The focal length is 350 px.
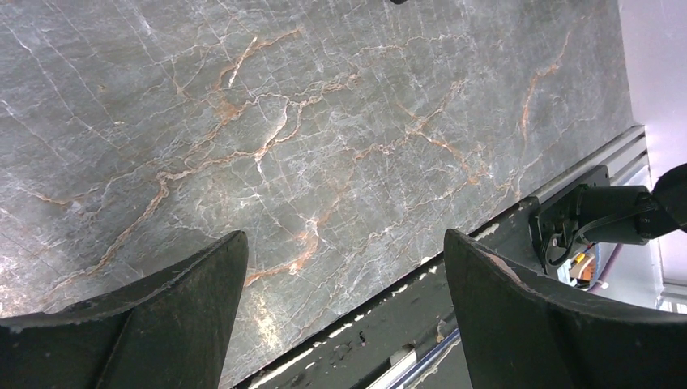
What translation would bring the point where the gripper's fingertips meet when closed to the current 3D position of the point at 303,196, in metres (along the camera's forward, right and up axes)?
(0.054, -0.024, 0.018)

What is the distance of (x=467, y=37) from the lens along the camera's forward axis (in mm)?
298

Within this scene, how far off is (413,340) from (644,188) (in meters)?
0.296

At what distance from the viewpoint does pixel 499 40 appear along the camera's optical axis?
327 millimetres

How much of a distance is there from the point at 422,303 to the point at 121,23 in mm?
244

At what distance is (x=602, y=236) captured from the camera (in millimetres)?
371

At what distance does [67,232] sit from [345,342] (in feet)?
0.514

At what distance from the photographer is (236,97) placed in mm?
182

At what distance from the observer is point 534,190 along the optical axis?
0.367m

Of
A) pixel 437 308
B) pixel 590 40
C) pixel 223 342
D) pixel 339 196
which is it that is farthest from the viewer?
pixel 590 40

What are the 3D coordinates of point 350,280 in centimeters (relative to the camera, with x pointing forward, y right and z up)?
(22.3, 0.1, -5.4)

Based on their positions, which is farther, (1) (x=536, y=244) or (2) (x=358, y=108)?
(1) (x=536, y=244)

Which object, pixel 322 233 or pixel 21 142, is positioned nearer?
pixel 21 142

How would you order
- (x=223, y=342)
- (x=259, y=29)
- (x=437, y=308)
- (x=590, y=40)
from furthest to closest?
(x=590, y=40), (x=437, y=308), (x=259, y=29), (x=223, y=342)

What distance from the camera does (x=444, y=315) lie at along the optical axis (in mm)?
273

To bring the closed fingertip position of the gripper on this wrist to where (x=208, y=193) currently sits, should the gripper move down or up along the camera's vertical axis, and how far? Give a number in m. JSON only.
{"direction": "up", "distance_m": 0.020}

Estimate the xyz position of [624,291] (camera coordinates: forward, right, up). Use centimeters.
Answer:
(50.1, 39.8, -13.8)

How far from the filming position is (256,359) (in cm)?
18.6

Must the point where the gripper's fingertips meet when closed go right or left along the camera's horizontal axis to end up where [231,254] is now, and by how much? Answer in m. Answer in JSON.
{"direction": "left", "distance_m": 0.041}

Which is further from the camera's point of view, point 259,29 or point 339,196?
point 339,196

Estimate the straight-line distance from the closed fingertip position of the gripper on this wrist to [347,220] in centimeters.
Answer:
7.2

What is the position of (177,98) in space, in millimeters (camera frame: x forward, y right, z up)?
(165, -81, 46)

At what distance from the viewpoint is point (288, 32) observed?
20.0cm

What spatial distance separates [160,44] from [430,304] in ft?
0.778

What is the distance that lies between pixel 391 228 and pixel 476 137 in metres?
0.125

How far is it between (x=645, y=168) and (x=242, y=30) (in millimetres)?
674

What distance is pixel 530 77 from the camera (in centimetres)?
36.0
